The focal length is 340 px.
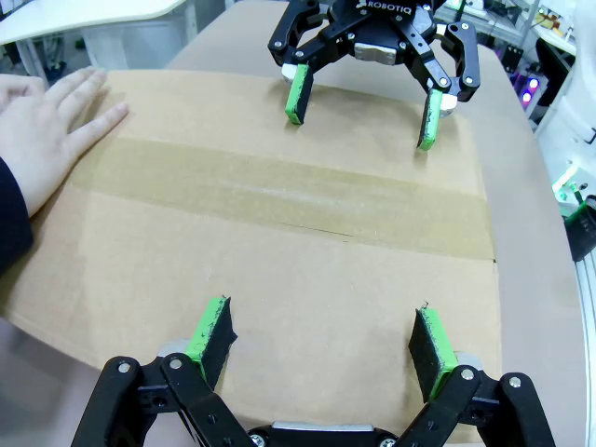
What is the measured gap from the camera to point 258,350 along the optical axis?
0.138 meters

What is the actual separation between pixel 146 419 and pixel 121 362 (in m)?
0.021

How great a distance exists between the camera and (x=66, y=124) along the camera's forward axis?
0.200m

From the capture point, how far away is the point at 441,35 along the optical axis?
21.9 cm

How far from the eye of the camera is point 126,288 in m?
0.151

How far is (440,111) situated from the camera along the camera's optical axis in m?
0.211

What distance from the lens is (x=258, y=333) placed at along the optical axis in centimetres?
14.2

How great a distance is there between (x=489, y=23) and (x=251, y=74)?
1.338 metres

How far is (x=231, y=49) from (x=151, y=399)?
1.784 feet

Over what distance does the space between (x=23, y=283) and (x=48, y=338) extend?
4.2cm

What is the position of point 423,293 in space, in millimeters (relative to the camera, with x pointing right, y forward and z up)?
(61, 157, -32)

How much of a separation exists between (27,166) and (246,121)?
155 millimetres

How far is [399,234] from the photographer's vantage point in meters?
0.179

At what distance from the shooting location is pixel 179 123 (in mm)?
226

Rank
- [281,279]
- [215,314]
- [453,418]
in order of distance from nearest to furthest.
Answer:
[453,418]
[215,314]
[281,279]

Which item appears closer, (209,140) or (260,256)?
(260,256)

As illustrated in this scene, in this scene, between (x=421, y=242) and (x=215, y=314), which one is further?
(x=421, y=242)

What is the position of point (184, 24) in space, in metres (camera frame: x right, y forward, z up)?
(-0.369, 0.914, 0.660)

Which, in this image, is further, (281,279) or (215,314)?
(281,279)

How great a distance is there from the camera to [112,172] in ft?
0.665

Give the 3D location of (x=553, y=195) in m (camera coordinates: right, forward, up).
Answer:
(0.333, 0.352, 0.044)

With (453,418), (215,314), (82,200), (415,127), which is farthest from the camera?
(415,127)

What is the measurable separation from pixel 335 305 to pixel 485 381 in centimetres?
7.6
